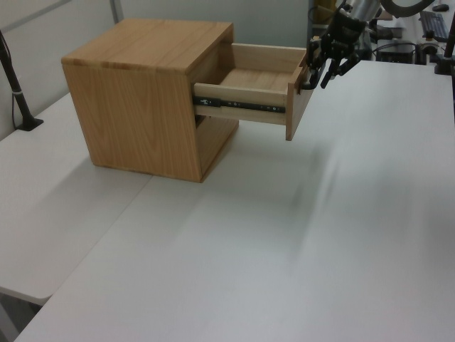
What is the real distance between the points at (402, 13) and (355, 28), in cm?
14.1
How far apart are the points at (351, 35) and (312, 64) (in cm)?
10.9
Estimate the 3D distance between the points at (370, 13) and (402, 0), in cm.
13.4
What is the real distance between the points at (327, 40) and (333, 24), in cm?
3.7
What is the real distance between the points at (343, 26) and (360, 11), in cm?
4.7
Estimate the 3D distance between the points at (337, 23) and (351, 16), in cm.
3.7
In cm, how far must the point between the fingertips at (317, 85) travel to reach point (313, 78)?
2.5
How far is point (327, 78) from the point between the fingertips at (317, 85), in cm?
2.9
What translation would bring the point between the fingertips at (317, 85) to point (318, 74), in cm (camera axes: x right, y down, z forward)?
-0.4, -2.0, -3.0
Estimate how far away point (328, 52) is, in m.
0.998
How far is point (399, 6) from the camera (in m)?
0.804
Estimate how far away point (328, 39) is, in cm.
98.7
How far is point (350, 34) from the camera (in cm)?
95.4
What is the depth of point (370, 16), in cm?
93.4
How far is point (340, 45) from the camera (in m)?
0.998
